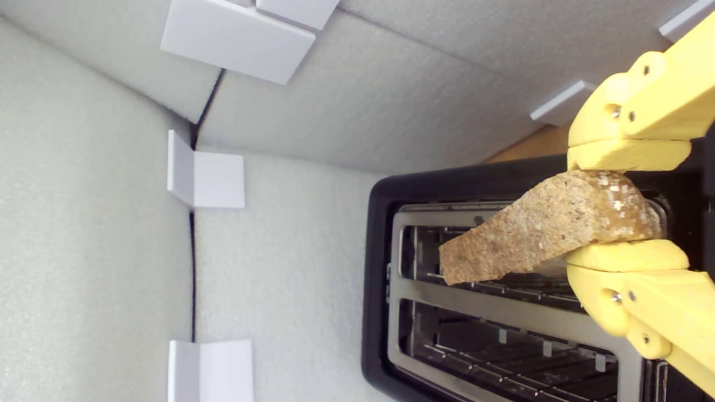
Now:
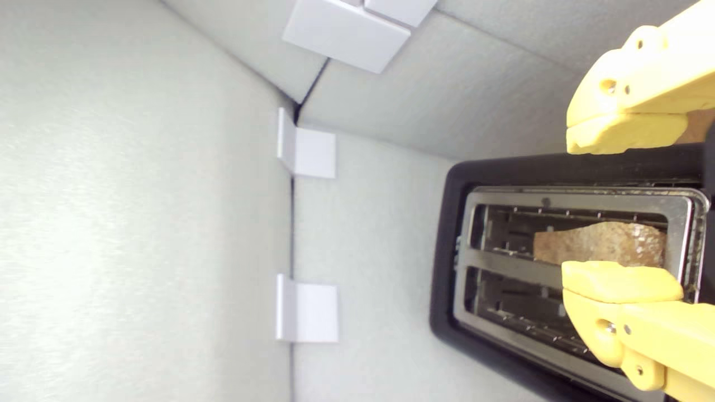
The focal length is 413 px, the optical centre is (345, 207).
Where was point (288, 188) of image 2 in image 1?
[186, 225]
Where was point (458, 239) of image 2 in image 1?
[388, 266]
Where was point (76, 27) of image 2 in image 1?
out of view
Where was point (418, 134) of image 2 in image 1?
[337, 150]
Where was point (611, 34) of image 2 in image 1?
[530, 28]
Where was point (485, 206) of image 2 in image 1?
[413, 228]
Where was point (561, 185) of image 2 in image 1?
[493, 202]
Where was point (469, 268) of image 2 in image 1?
[402, 300]
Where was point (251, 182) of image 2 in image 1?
[129, 224]
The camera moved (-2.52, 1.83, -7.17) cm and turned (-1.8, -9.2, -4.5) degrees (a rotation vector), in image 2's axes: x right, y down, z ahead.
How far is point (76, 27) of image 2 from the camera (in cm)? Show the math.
Same point in image 1: out of view, so can't triangulate
Depth ≈ 32.2 cm
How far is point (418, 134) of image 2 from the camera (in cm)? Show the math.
Same point in image 1: (337, 150)
Lens distortion: small
Corrected for the turn = (337, 150) rotated by (1.8, 9.2, 4.5) degrees = (409, 138)
Disparity in x = 409 - 418 = -9 px, too small to triangulate
Depth ≈ 64.8 cm
